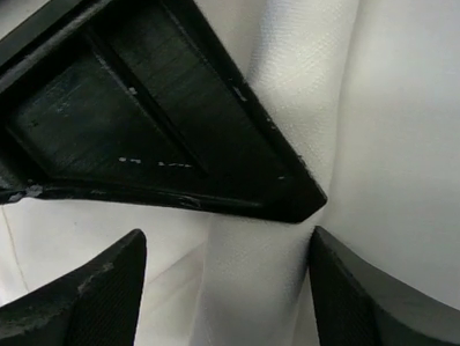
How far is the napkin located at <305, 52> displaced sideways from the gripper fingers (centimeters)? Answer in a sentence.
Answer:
My estimate is 2.5 centimeters right.
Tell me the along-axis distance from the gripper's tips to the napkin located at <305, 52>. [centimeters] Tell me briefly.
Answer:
Approximately 3.7 centimeters.
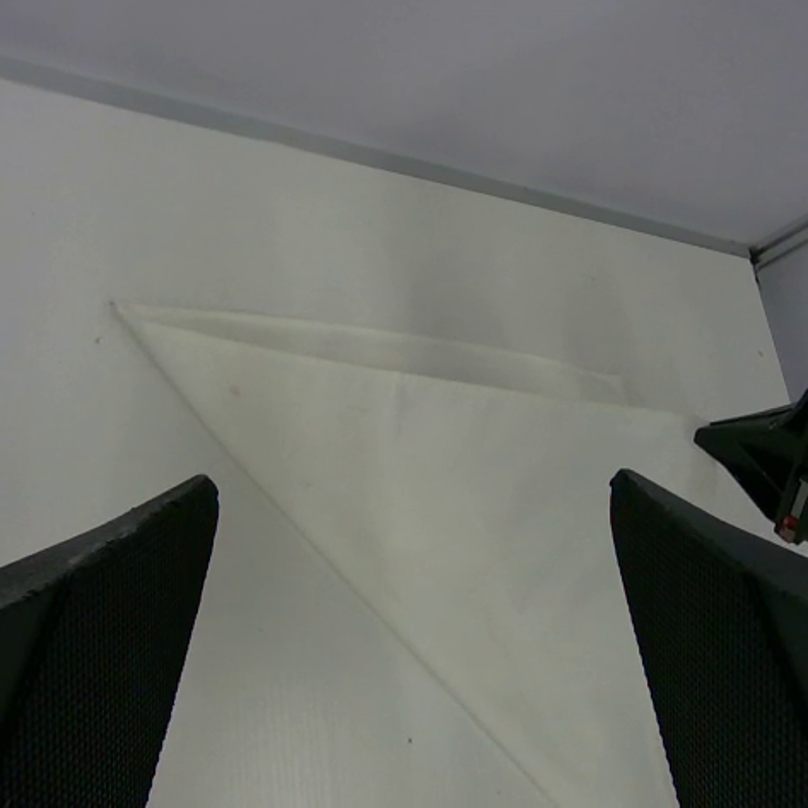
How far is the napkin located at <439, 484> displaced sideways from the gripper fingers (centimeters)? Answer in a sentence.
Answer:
My estimate is 2.3 centimeters right.
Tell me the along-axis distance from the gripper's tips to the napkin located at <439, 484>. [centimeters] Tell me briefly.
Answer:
Approximately 22.1 centimeters.
